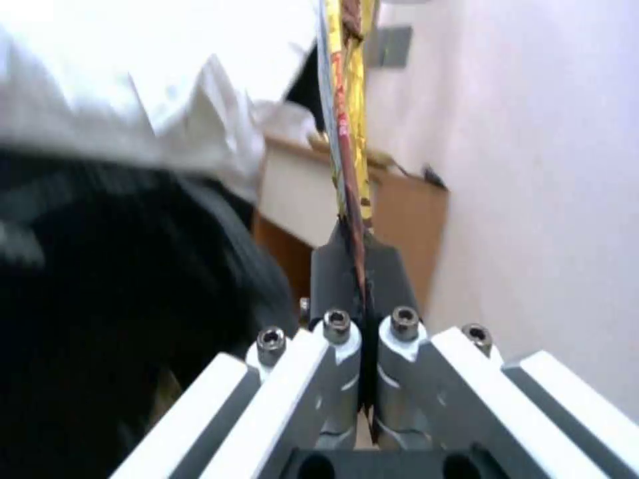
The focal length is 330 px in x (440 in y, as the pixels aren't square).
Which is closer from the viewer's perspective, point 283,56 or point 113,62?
point 113,62

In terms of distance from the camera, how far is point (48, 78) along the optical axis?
610 millimetres

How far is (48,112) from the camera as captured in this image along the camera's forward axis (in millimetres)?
621

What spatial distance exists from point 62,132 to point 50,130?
0.059ft

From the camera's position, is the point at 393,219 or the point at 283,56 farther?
the point at 283,56

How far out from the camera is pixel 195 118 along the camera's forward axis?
751 mm

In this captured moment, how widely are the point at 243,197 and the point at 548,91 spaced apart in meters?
0.815

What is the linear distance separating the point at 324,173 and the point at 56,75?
542mm

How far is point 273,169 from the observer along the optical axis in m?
0.883

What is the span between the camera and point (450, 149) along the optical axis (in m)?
0.905

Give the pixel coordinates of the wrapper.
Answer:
(351, 107)

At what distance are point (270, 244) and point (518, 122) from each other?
691 mm

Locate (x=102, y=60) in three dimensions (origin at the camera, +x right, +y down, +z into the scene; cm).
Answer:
(-45.0, -28.2, 66.9)

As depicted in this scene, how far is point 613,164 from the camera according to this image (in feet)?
2.175

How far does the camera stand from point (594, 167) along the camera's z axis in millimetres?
683

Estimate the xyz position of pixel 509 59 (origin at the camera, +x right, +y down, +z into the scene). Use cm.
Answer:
(47.1, -33.9, 79.9)

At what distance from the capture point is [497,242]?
81.6 centimetres

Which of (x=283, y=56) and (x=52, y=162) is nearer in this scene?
(x=52, y=162)
